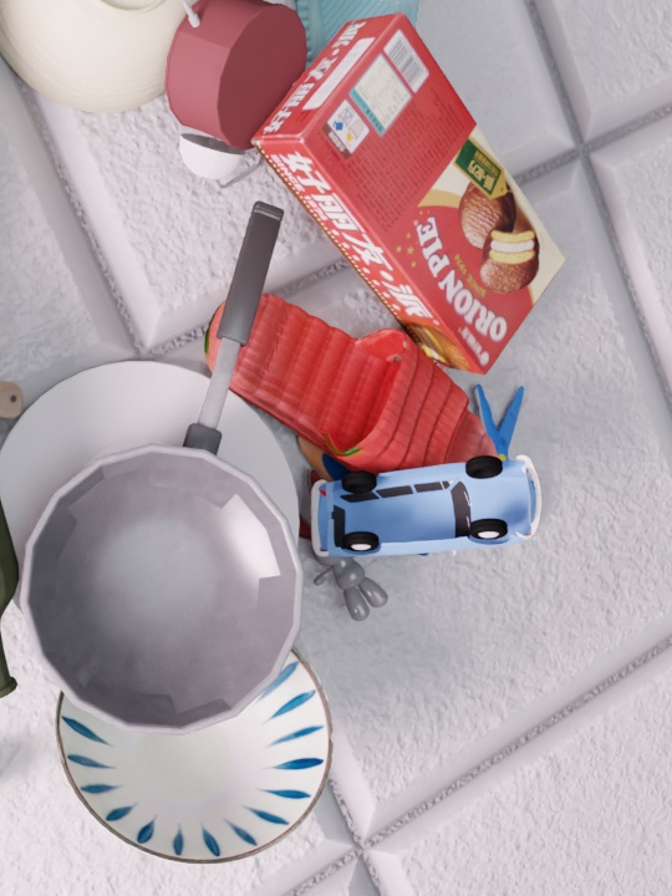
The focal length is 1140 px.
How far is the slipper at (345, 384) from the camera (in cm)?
80.1
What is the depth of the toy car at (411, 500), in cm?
76.6
